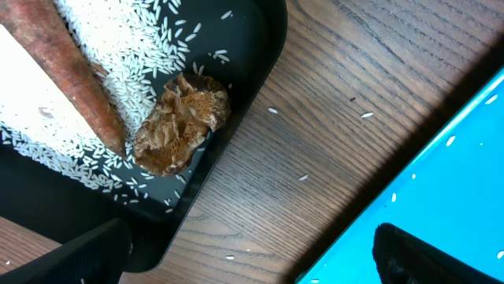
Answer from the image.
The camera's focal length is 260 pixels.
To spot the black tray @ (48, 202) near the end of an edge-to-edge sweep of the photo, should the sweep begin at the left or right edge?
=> right
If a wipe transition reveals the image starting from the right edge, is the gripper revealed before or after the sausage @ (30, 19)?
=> before
